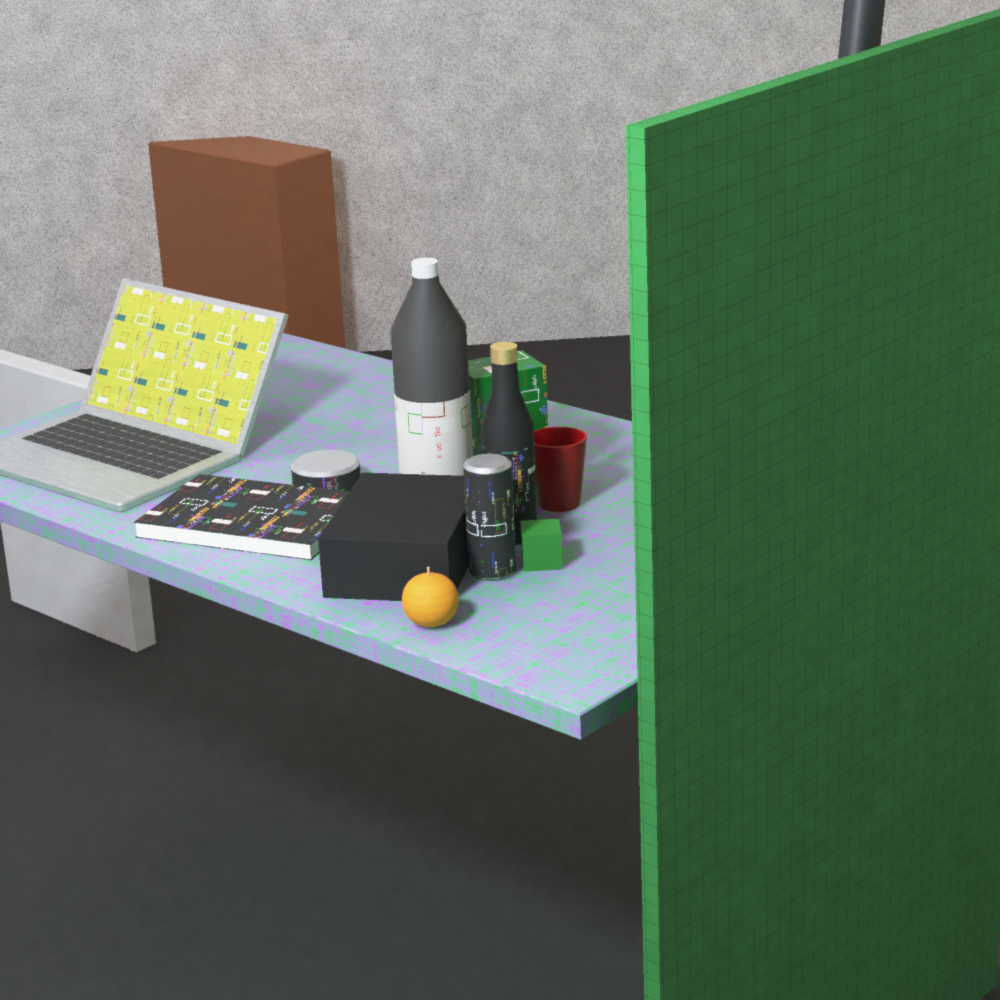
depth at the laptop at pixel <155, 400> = 2.9 metres
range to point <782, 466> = 2.1 metres
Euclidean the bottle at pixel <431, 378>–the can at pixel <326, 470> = 0.2 metres
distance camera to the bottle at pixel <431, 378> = 2.5 metres
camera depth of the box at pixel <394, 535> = 2.4 metres
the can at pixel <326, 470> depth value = 2.6 metres
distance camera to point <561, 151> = 5.1 metres
